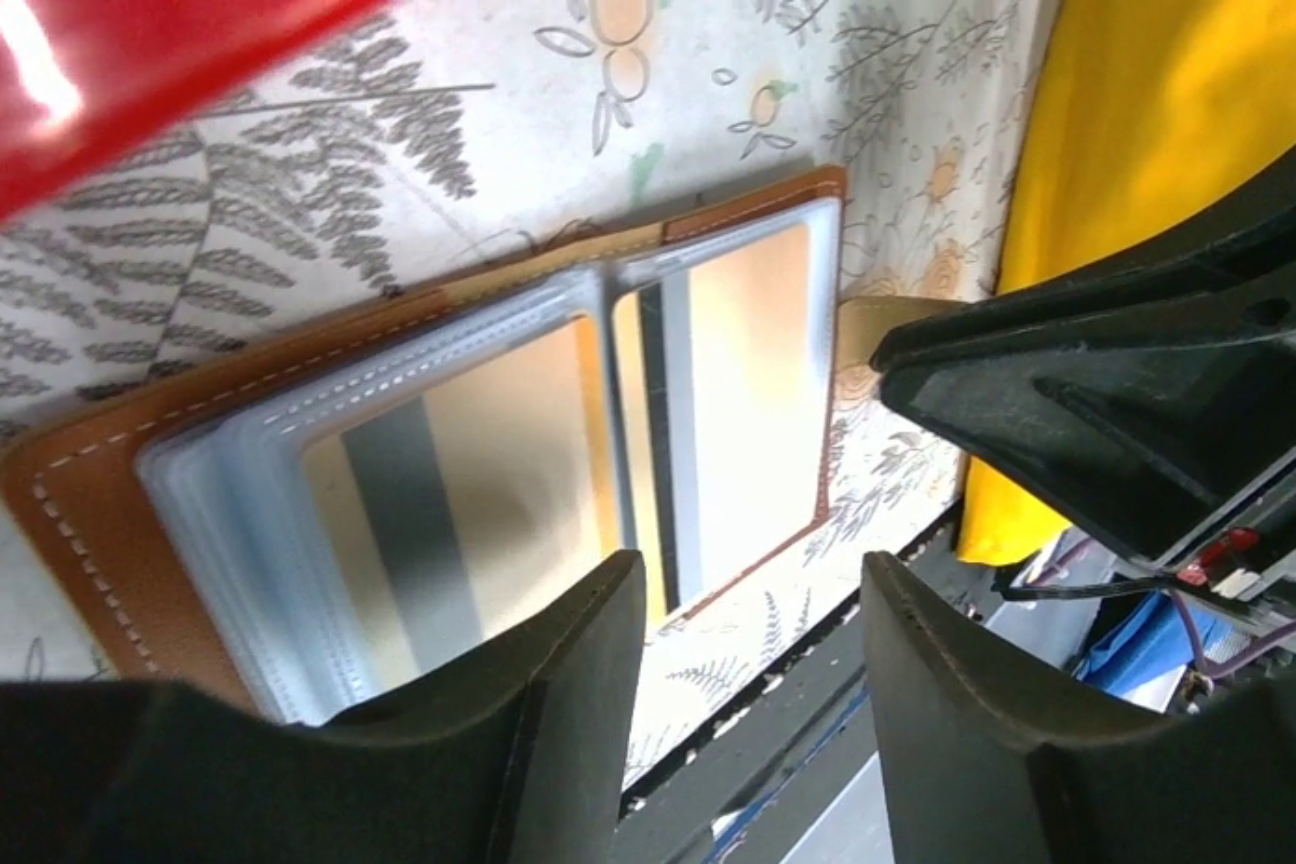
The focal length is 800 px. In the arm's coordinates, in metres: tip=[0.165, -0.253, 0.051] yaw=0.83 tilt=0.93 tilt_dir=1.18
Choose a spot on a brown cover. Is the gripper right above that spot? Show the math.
Brown cover: pixel (75, 498)
Going straight down, the gripper lands at: (635, 491)
Gap right in the picture ≈ -0.080 m
Gap up in the picture ≈ 0.042 m
Picture right, in the arm's axes = (cos(yaw), sin(yaw)) = (cos(0.83), sin(0.83)) = (0.675, 0.738)
Picture up, in the arm's axes = (-sin(yaw), cos(yaw)) = (-0.738, 0.675)
Move = gap right * picture right + gap up * picture up = -0.080 * (0.675, 0.738) + 0.042 * (-0.738, 0.675) = (-0.085, -0.031) m
Target = tip + move = (0.165, -0.253) + (-0.085, -0.031) = (0.080, -0.284) m
Length of the move = sqrt((-0.085)^2 + (-0.031)^2) = 0.090 m
Lined up (within 0.02 m)? 0.090 >= 0.02, so no
